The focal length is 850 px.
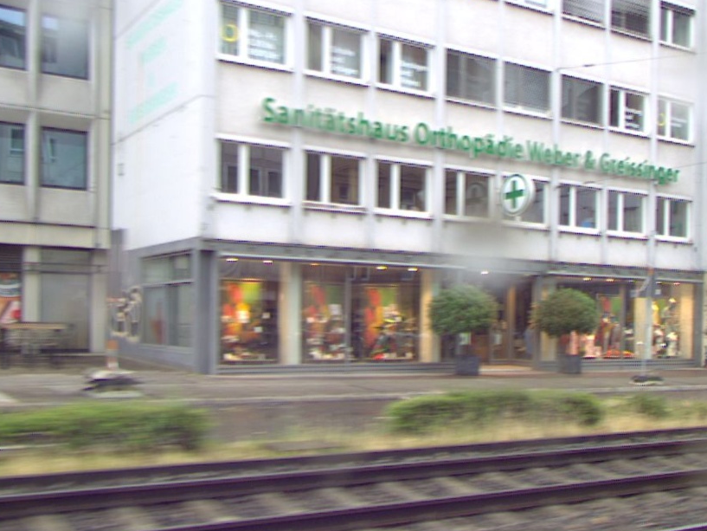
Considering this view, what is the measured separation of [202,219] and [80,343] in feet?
27.5

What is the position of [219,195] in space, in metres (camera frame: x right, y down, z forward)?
(-3.35, -1.66, 21.24)

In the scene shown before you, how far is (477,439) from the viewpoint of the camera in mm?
9985

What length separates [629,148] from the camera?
29.7m

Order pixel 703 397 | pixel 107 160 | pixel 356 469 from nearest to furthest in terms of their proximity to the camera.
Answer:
pixel 356 469
pixel 703 397
pixel 107 160

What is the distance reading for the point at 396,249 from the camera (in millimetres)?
23910

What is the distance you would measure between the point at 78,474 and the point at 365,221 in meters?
16.7

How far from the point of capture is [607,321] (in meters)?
29.8

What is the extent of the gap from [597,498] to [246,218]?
15282mm

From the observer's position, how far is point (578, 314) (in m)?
25.6

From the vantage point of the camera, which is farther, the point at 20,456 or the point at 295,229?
the point at 295,229

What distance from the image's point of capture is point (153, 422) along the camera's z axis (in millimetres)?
8358

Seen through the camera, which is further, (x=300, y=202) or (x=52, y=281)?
(x=52, y=281)

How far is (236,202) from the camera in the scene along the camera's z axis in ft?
70.4

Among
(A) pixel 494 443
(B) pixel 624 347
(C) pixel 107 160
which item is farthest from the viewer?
(B) pixel 624 347

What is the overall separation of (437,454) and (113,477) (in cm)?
385

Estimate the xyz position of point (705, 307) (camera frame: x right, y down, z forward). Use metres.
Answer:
(12.53, 1.45, 30.83)

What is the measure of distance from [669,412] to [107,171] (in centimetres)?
1965

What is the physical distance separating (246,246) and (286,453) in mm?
12953

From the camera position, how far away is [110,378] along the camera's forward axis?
50.6 ft

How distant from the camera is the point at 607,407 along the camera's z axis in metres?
11.9

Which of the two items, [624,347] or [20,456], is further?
[624,347]

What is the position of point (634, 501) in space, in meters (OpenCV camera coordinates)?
(2.40, 1.94, 7.28)
